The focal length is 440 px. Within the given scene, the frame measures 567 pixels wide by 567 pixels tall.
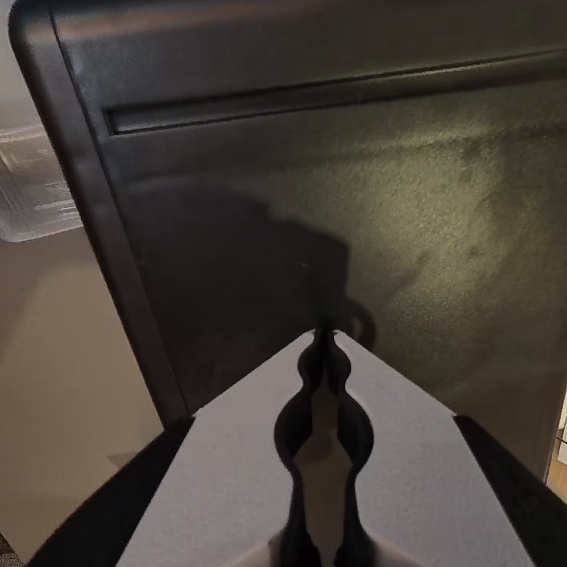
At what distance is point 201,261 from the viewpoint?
0.145 m

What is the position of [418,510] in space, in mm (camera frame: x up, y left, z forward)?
(-38, -23, 66)

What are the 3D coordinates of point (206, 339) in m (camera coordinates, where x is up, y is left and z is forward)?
(-0.021, 0.025, 0.153)

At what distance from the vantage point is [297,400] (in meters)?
0.098

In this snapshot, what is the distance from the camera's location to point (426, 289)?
0.480 ft

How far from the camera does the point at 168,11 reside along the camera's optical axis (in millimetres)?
126

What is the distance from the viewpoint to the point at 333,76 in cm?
12.8

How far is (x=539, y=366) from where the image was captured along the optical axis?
15.6 centimetres

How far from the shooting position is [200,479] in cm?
7.6

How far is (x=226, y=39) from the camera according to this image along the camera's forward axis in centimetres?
12.7

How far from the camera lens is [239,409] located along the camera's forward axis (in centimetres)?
9.5

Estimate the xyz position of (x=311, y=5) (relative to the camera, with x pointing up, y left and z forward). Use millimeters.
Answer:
(64, -8, 124)
